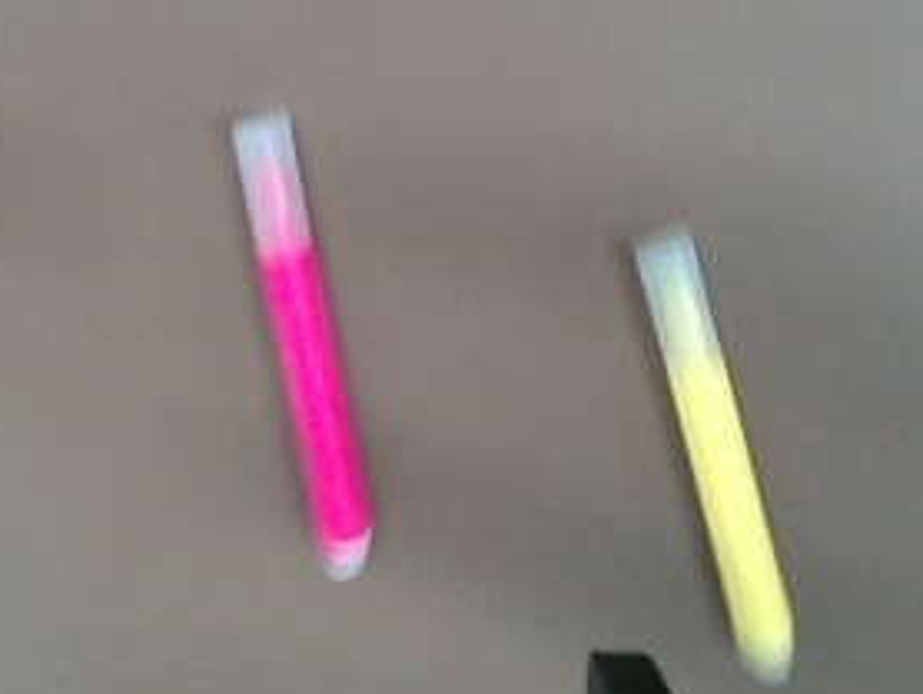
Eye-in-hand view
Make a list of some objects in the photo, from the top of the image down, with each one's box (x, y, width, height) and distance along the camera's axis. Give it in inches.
- pink marker: [232, 113, 140, 468]; 13.5 in
- yellow marker: [634, 229, 160, 455]; 13.4 in

